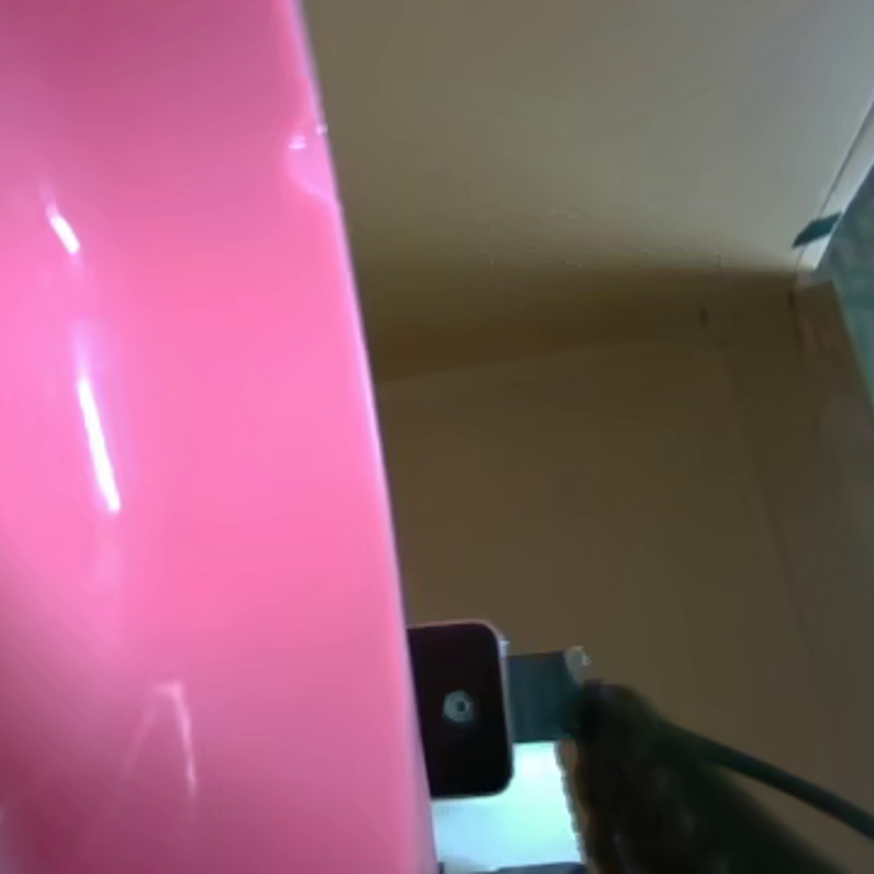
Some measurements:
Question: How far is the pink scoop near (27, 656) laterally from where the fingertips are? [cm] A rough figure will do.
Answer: 4 centimetres left.

